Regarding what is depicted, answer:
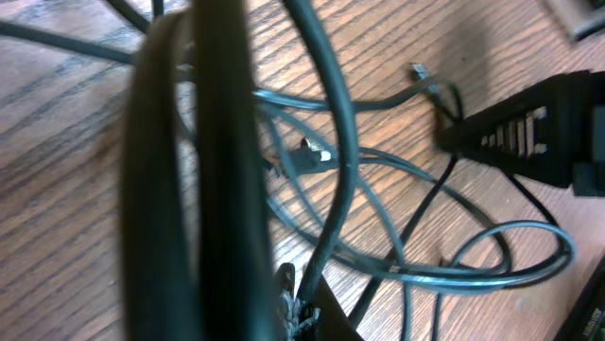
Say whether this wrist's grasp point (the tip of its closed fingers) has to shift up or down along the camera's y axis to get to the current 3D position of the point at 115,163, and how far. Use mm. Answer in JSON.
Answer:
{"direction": "up", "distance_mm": 37}

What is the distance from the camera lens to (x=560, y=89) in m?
0.171

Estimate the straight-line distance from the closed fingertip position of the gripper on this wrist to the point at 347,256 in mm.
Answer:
109

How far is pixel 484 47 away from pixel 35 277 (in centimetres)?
32.7

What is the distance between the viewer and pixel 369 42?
7.65 inches

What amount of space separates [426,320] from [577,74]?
19.8 centimetres

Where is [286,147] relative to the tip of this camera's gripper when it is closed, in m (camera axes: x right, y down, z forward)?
(-0.008, -0.047, 0.075)

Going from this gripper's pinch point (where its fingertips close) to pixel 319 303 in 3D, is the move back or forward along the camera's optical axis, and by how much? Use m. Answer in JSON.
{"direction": "back", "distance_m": 0.028}

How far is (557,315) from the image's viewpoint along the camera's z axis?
0.375m

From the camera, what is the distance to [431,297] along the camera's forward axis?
247 mm

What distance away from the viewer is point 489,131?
208 mm

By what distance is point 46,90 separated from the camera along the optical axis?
117 millimetres

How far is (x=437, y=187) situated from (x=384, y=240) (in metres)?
0.065

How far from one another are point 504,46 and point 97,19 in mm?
306

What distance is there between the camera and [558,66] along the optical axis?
32.7 cm

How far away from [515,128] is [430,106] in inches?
2.25

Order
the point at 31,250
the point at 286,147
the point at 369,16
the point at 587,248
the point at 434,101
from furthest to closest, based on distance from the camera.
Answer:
the point at 587,248
the point at 434,101
the point at 369,16
the point at 286,147
the point at 31,250

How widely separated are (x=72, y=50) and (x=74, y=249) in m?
0.080

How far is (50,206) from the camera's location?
0.120m

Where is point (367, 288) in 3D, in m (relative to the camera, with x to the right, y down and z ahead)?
(0.044, 0.080, 0.210)

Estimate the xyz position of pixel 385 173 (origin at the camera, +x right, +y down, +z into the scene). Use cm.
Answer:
(5.6, 0.2, 21.0)

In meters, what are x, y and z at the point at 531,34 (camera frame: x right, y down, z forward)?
(0.221, -0.132, 0.295)

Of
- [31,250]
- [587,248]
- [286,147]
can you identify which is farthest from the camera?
[587,248]

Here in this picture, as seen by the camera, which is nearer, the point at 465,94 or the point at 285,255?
the point at 285,255

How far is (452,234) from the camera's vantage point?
0.255 metres

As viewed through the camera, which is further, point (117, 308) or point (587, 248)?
point (587, 248)
